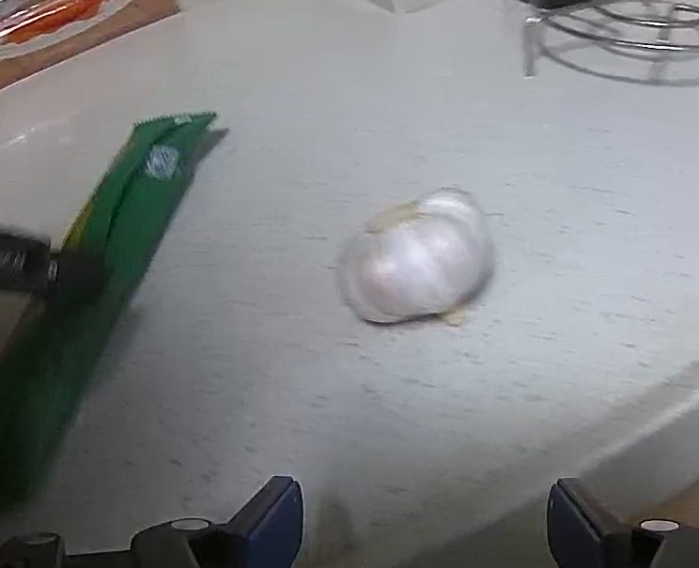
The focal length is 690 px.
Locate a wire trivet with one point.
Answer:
[660, 20]

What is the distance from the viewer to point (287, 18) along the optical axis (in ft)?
1.82

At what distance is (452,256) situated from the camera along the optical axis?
0.750 feet

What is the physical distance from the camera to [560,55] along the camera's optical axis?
1.327 feet

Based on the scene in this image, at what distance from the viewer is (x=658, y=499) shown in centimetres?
21.2

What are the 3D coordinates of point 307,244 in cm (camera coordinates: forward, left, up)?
(30.3, 1.8, 1.7)

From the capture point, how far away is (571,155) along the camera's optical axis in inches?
12.53

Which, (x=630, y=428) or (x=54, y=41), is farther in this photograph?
(x=54, y=41)

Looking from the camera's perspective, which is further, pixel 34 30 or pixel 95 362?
pixel 34 30

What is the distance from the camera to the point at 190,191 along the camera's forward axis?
14.27 inches

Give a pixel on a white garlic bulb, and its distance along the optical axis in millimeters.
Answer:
(420, 259), 227 millimeters

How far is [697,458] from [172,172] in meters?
0.28

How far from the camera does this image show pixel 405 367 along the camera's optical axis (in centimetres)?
23.8

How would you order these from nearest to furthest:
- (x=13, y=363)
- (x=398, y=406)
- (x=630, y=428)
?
(x=630, y=428) < (x=398, y=406) < (x=13, y=363)

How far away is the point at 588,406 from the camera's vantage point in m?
0.21

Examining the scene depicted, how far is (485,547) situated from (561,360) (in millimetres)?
71

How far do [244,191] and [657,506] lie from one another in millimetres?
240

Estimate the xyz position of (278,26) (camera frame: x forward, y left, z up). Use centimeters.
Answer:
(53.9, 6.0, 20.7)

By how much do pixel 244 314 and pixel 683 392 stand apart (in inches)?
6.52
